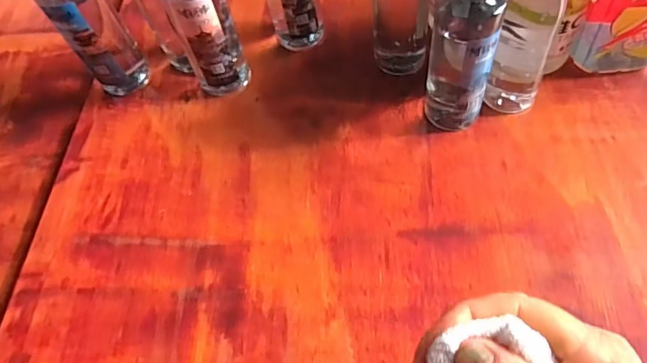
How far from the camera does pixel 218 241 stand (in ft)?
1.523

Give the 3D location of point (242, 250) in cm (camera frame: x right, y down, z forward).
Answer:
(-6.8, 5.8, 45.6)

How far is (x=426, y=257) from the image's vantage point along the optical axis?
430 mm

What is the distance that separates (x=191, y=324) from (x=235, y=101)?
0.227 metres

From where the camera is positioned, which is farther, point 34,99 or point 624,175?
point 34,99

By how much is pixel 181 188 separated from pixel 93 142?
0.374ft

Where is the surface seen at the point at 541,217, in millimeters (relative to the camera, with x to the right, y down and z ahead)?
(188, 31, 433)

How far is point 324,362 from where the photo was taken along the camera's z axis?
1.308 ft

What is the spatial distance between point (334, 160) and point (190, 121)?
158mm

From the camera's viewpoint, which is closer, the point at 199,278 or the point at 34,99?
the point at 199,278

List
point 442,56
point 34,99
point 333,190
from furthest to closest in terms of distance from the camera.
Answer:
point 34,99 > point 333,190 > point 442,56

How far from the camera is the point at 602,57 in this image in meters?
0.478

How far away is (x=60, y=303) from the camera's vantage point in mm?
453

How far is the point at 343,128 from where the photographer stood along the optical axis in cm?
50.7

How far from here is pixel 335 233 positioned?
0.452 meters

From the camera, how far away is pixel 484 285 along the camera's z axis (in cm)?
41.3

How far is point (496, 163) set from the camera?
463 millimetres

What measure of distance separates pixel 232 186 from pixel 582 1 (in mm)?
352

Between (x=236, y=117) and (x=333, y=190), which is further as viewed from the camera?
(x=236, y=117)

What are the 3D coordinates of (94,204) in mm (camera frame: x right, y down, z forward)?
(-209, 19, 498)

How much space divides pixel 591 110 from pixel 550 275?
0.179m

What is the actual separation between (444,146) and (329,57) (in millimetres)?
169

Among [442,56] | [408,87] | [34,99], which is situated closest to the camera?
[442,56]
